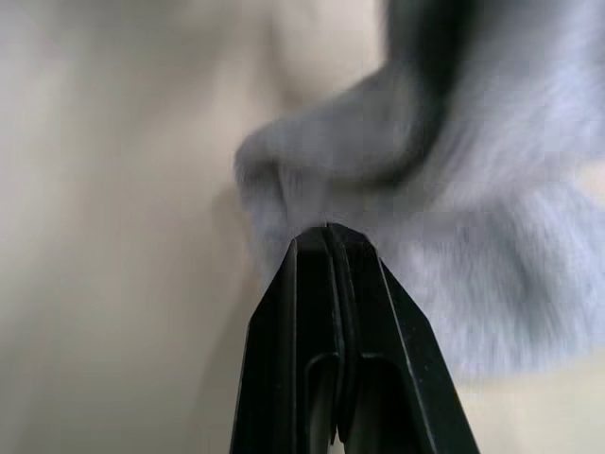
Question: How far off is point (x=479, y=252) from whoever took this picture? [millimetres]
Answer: 101mm

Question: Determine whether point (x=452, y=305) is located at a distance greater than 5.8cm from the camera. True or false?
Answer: true

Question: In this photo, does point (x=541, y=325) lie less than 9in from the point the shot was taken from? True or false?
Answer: true

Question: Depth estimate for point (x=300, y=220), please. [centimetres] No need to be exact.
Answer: 10cm

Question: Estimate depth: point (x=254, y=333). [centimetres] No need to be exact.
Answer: 6cm

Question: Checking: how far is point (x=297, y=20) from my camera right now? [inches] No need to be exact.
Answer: 7in

